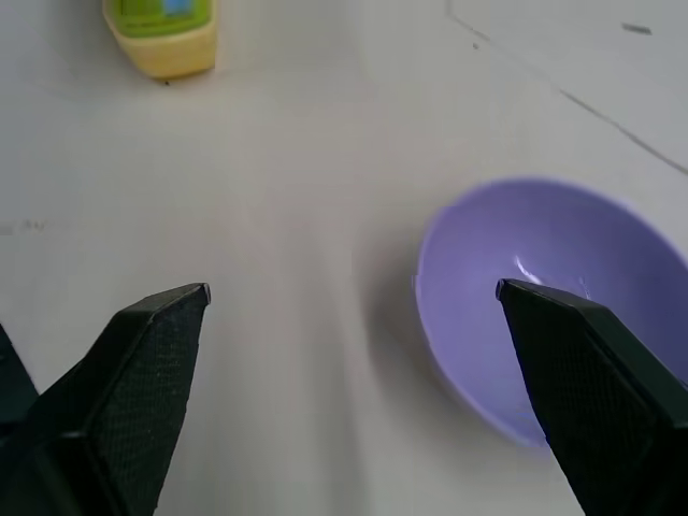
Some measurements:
In this image, the depth of pixel x=658, y=382 is roughly 2.4 inches.
Along the viewing axis, pixel x=376, y=271 lies beyond pixel x=581, y=323 by 6.3 inches.
The camera's distance to pixel x=573, y=199 comes out to 8.2 inches.
Between pixel x=376, y=369 and pixel x=510, y=45, the one that comes first in depth is pixel x=376, y=369.
Straight-line distance, pixel x=573, y=199 to pixel x=376, y=271: 4.1 inches.
The distance separating pixel x=510, y=45 and pixel x=568, y=211 is roughly 7.9 inches.
From where the picture was taken, pixel x=568, y=211 is about 8.4 inches away.
